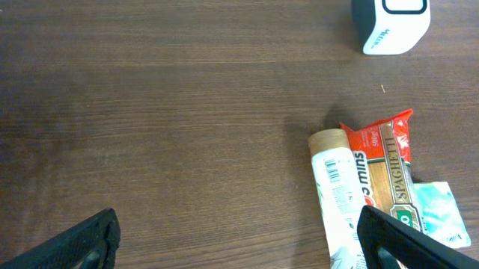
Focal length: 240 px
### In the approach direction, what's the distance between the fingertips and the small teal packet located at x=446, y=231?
132 millimetres

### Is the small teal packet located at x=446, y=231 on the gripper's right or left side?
Right

